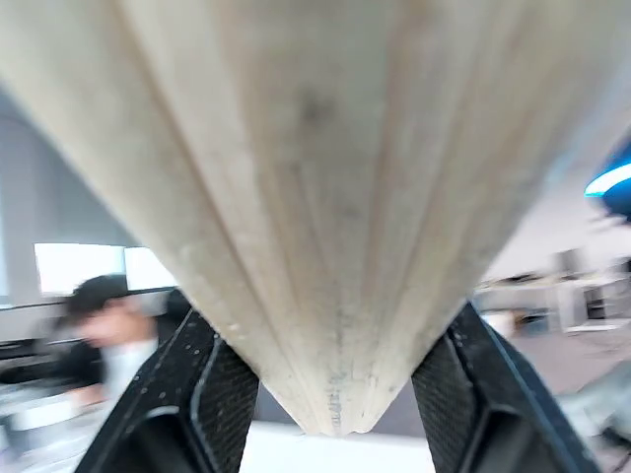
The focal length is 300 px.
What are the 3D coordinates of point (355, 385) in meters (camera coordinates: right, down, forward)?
(0.008, 0.032, 0.072)

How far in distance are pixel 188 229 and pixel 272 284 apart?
0.01 m

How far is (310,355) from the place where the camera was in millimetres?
61

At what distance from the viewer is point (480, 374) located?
0.06m

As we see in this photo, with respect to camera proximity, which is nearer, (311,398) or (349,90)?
(349,90)

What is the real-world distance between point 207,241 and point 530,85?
0.141 feet

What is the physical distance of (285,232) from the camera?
0.04 m

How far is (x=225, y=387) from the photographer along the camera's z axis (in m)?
0.06

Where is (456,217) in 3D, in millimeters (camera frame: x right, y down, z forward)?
(18, -5, 40)

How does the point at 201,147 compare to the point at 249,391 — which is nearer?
the point at 201,147

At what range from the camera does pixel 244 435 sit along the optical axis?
0.234ft

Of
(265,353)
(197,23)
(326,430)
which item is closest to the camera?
(197,23)

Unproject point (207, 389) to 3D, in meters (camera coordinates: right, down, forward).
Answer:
(-0.022, 0.025, 0.056)

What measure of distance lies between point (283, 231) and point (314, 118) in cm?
1.5

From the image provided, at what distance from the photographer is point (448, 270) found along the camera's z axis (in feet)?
0.15

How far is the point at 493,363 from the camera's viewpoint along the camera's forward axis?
2.23 inches

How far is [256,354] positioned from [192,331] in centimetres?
1.5

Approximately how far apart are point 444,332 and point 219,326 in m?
0.04

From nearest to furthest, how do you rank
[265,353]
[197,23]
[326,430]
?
[197,23]
[265,353]
[326,430]

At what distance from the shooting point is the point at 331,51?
0.03m

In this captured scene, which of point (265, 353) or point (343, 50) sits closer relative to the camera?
point (343, 50)

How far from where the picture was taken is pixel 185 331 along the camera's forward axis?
0.06 meters
